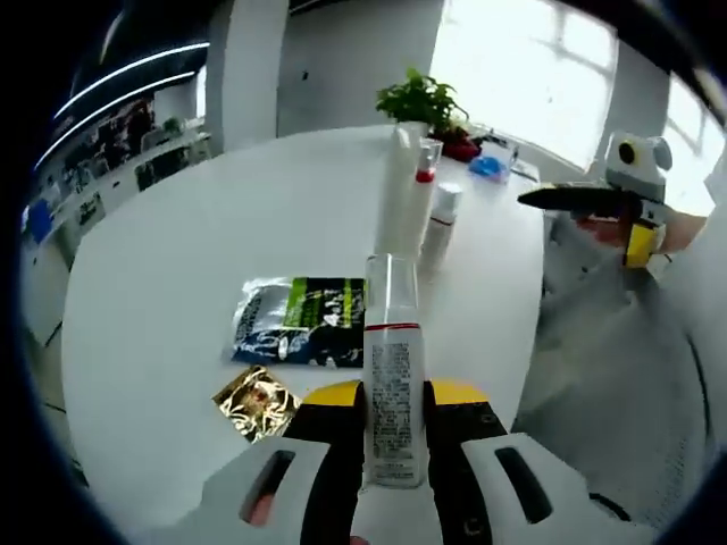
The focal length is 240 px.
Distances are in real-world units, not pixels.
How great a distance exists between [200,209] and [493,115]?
7.609 feet

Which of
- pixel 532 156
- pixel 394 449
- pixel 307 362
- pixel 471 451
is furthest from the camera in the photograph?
pixel 532 156

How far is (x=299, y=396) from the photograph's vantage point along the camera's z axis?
0.18 meters

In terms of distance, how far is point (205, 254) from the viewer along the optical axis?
29.3cm

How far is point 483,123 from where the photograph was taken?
176.4 cm

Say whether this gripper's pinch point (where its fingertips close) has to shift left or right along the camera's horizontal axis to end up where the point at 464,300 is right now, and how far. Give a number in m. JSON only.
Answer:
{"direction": "right", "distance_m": 0.102}

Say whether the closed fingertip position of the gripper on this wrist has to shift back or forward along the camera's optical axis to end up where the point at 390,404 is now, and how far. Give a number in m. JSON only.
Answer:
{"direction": "back", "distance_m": 0.023}

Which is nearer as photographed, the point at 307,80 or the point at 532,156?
the point at 532,156

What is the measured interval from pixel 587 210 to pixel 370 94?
2.71 meters

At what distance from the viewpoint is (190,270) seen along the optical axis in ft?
0.87

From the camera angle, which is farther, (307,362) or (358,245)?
(358,245)

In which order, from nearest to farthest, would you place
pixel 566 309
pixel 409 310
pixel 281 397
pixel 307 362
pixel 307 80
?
pixel 409 310, pixel 281 397, pixel 307 362, pixel 566 309, pixel 307 80

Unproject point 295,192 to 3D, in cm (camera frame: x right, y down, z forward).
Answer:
(-19.7, -18.9, 47.0)

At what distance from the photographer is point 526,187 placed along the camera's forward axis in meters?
0.82

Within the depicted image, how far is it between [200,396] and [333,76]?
3.15 meters

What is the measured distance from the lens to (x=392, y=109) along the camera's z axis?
2.668 feet

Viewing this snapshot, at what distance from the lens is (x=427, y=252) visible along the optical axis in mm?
302

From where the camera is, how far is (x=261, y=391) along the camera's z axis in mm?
179

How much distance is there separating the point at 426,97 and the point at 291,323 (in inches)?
39.45

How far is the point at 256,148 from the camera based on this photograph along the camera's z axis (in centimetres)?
78.6

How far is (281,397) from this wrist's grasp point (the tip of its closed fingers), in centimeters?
11.9

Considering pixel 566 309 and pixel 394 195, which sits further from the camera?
pixel 566 309

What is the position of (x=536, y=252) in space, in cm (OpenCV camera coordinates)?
(30.8, -5.6, 42.6)

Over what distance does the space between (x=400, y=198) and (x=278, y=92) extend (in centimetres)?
361.2

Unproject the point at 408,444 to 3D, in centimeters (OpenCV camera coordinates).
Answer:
(1.0, 7.4, 9.0)

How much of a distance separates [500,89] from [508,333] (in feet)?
7.58

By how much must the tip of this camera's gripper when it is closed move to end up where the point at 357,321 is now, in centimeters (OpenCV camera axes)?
(-2.9, -0.6, 12.7)
